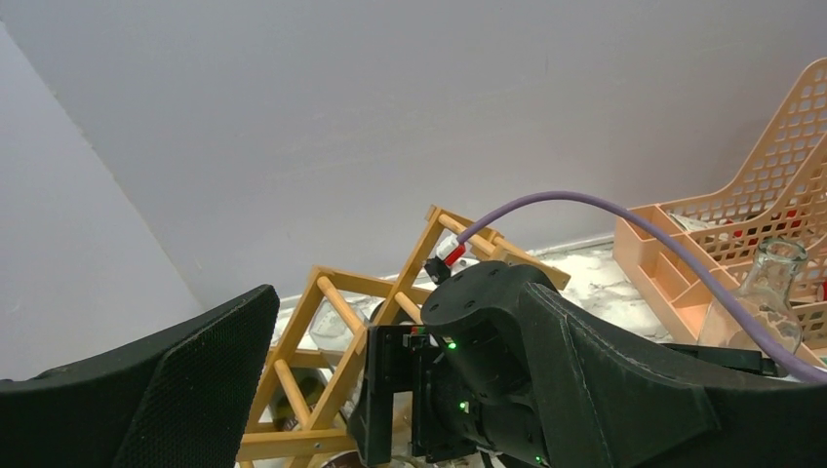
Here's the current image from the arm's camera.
Looking at the image, how far left or right of the fingertips is the bottle at <762, 292>, in m? Positive means right.
=> 0.284
depth from camera for the bottle at <762, 292>
In m, please.
=> 0.334
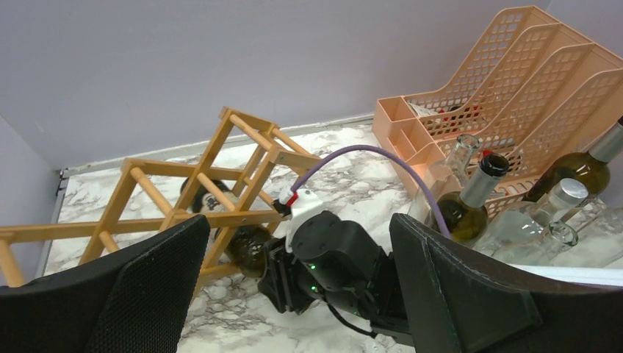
Looking at the image, how far left or right of the fingertips is the wine bottle at <518, 224>, in m? Use signs: + is right.
=> 0.309
depth from camera for the wine bottle at <518, 224>
In m, please.
=> 0.465
